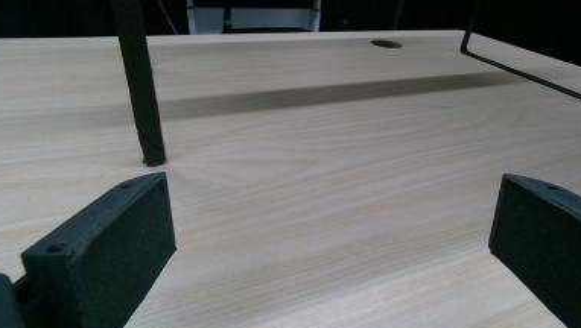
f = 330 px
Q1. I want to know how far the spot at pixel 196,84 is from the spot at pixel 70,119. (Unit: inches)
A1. 4.4

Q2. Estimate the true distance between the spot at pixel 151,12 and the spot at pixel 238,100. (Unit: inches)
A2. 83.4

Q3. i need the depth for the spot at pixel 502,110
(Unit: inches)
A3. 12.6

